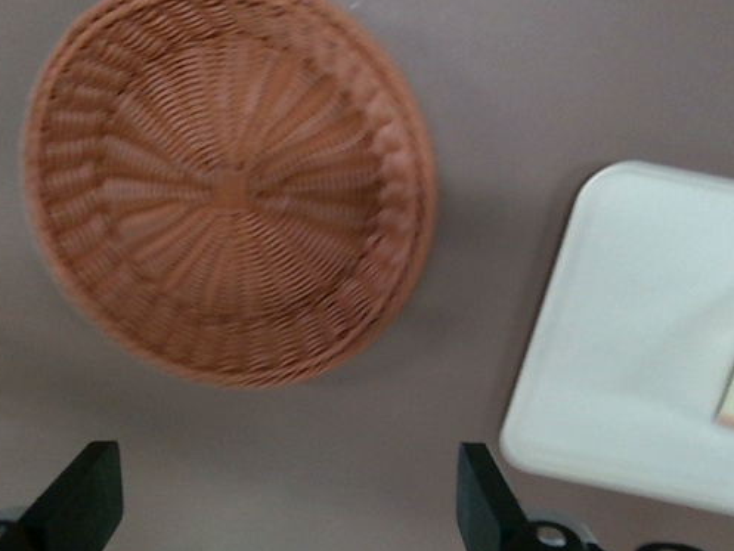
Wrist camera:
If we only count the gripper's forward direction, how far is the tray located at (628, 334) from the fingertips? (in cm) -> 28.4 cm
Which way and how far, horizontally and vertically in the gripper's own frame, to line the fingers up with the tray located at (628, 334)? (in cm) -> right by 24.6 cm, down by 4.9 cm
